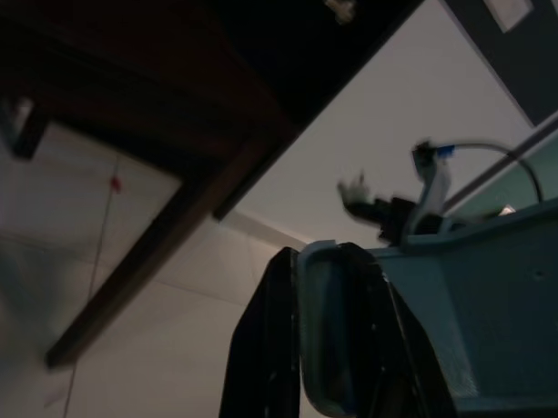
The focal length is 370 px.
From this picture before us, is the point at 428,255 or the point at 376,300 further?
the point at 428,255

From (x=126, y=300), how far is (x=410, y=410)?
68.6 centimetres

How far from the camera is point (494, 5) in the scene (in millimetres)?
1001

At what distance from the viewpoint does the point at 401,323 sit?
0.07 meters

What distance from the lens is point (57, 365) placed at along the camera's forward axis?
31.07 inches

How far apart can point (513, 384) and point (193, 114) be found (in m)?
0.38

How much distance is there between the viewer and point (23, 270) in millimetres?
871

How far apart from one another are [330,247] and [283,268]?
1.9 cm

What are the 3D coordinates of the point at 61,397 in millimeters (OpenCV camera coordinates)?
(-461, 401, 782)

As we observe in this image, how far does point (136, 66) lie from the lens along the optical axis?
33.5cm

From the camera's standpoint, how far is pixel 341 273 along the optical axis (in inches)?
4.08

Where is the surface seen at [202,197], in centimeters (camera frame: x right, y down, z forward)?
(-10.9, -1.7, 53.2)

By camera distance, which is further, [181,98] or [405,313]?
[181,98]

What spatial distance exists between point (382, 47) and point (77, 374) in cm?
115.2

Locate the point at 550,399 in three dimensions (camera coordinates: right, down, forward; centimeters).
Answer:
(7.3, 5.1, 9.9)

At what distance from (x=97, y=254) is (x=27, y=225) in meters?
0.18

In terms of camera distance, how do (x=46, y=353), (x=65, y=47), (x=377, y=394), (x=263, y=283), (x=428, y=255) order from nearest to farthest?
(x=377, y=394)
(x=263, y=283)
(x=428, y=255)
(x=65, y=47)
(x=46, y=353)

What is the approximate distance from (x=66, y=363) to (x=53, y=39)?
746mm

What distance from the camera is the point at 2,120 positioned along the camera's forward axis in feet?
3.24

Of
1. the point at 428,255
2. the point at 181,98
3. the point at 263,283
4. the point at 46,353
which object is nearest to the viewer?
the point at 263,283

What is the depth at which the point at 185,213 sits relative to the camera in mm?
546

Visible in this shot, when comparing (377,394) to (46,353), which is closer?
(377,394)

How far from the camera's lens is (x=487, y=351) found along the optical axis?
0.366ft
